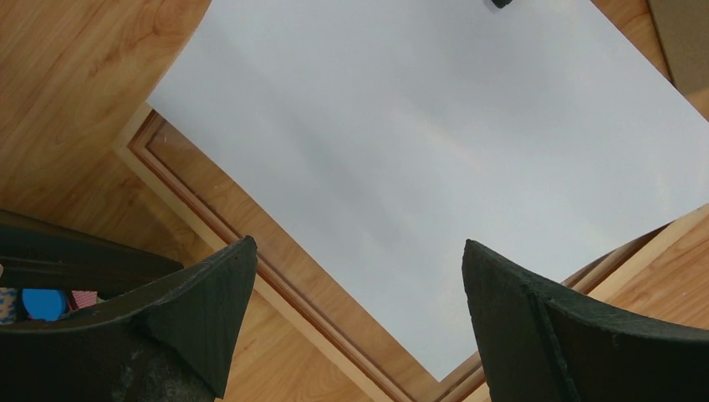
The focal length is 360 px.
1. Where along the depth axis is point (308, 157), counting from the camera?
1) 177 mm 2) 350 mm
2
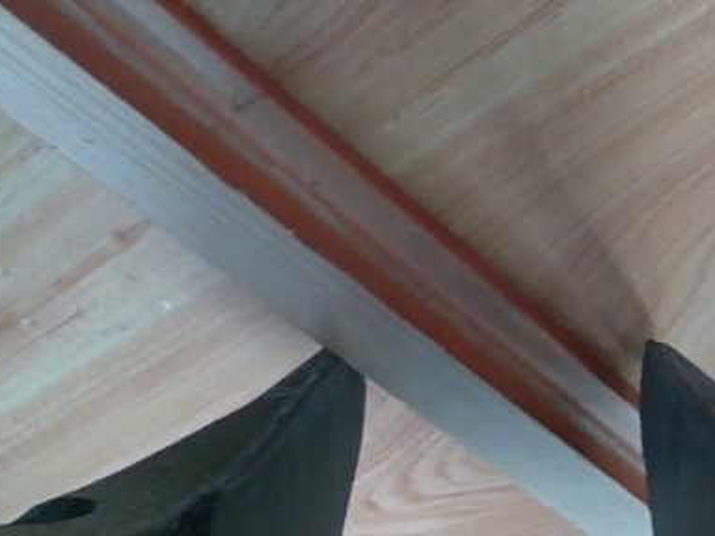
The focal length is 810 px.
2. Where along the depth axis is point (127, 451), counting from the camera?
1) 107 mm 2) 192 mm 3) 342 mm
2
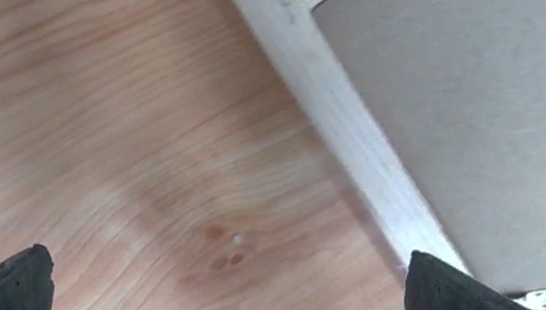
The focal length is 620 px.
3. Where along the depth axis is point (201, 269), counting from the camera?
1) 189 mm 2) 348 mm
1
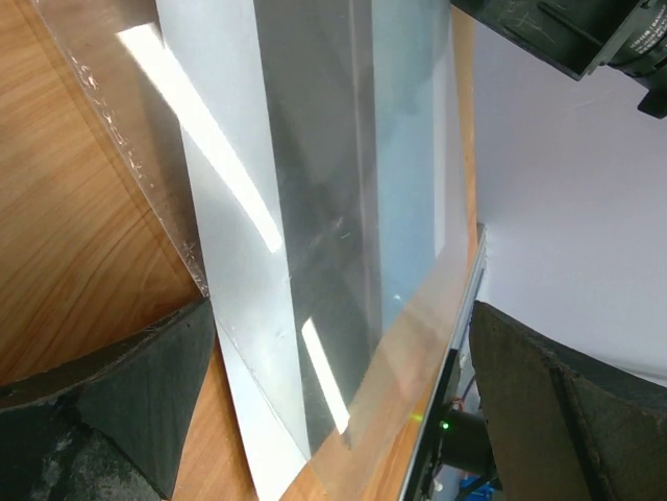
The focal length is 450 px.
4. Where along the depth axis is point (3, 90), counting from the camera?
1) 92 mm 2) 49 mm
1
